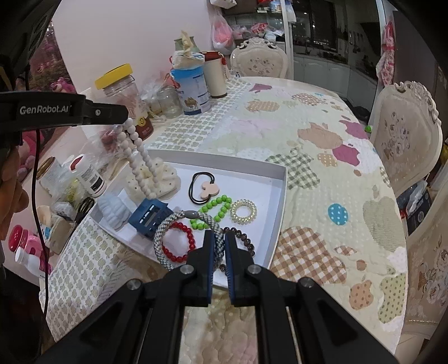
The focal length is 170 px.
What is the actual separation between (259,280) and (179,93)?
1.864 ft

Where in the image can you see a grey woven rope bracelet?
(166, 225)

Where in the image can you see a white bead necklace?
(140, 157)

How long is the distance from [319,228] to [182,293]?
0.233 metres

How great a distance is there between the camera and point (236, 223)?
25.5 centimetres

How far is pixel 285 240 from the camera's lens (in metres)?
0.224

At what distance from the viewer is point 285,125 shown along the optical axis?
1.346 ft

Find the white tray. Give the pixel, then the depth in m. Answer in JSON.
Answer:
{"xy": [275, 202], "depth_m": 0.268}

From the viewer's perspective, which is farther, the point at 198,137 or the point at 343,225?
the point at 198,137

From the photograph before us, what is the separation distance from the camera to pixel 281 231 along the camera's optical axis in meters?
0.233

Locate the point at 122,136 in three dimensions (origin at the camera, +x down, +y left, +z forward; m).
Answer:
(-0.057, 0.097, 0.152)

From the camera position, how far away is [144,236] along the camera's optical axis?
0.871 feet

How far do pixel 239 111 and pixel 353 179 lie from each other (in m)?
0.380

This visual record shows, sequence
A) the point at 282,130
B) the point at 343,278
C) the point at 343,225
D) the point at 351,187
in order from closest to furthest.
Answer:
the point at 343,278 → the point at 343,225 → the point at 351,187 → the point at 282,130

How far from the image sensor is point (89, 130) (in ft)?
1.278

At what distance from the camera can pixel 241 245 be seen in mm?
231

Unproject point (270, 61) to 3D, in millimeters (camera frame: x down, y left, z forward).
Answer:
(-1067, -454, 1055)

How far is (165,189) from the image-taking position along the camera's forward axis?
11.82 inches

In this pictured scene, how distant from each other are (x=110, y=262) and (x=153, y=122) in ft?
1.616

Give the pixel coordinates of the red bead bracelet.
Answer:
[179, 243]

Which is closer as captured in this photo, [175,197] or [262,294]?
[262,294]
